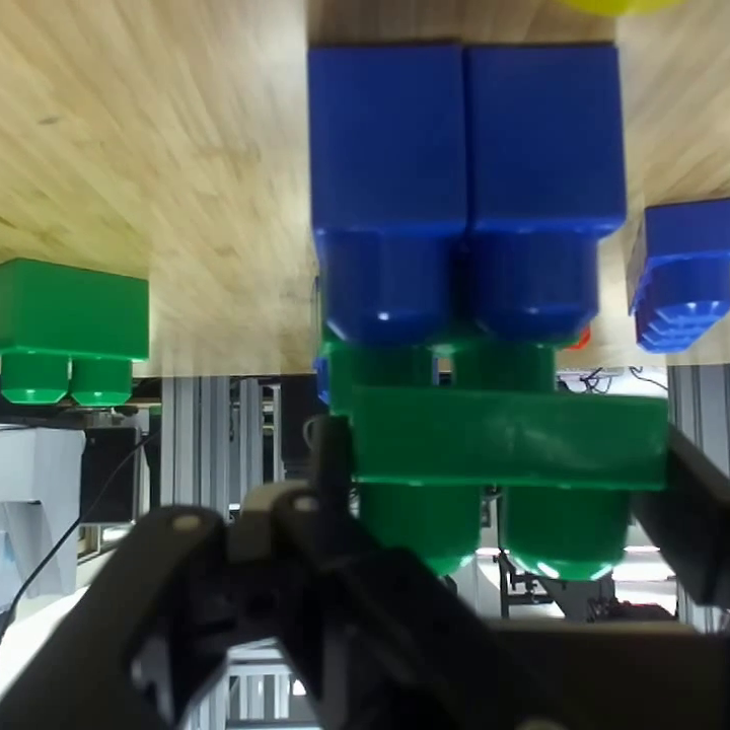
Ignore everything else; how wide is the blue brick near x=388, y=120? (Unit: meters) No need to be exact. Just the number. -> 0.03
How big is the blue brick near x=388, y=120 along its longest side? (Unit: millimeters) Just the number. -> 58
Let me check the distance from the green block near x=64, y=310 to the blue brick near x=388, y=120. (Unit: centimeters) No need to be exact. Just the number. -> 21
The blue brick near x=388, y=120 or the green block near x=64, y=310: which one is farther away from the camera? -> green block
